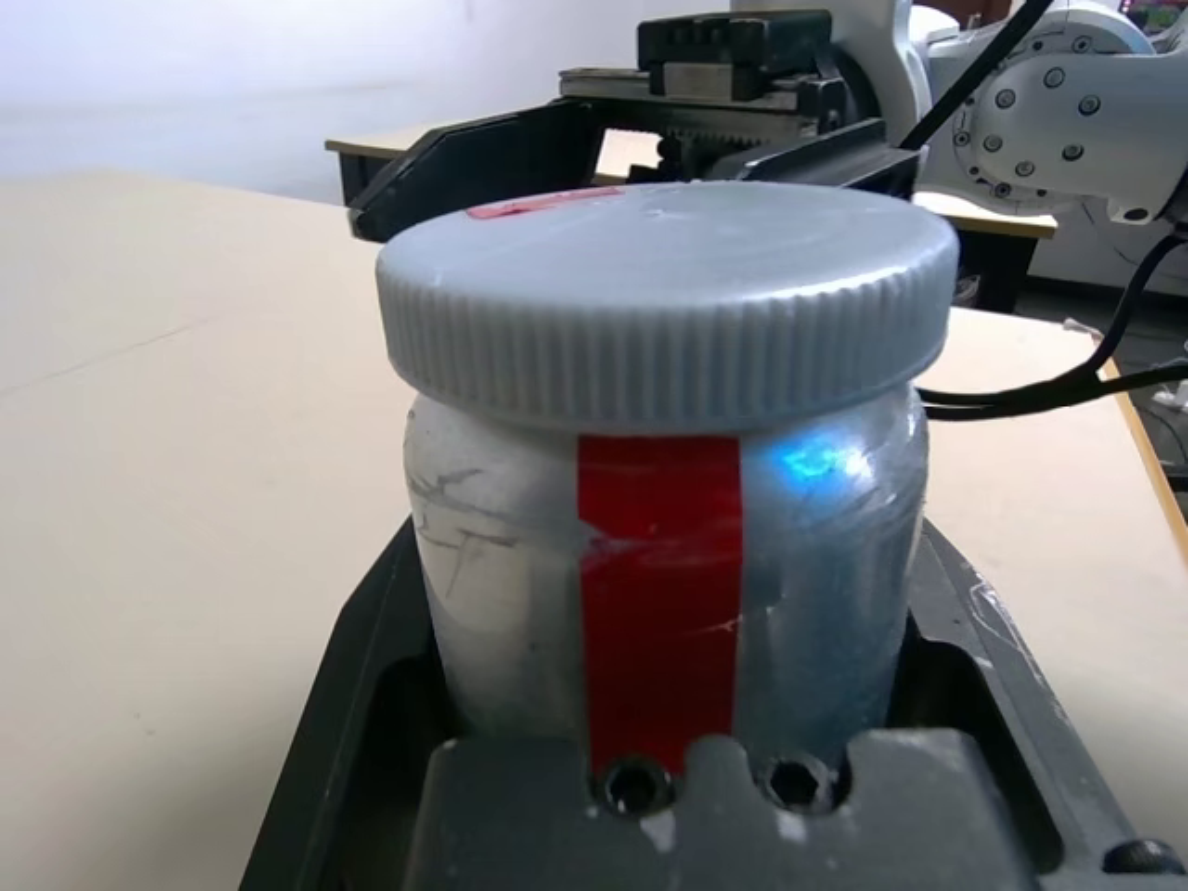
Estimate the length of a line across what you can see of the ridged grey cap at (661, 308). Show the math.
Actual size ≈ 5.2 cm
Edge pixels: (381, 308), (947, 308)
Size in pixels = 947 - 381 = 566 px
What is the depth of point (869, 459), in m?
0.067
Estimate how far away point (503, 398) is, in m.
0.061
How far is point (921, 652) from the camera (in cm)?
7.8
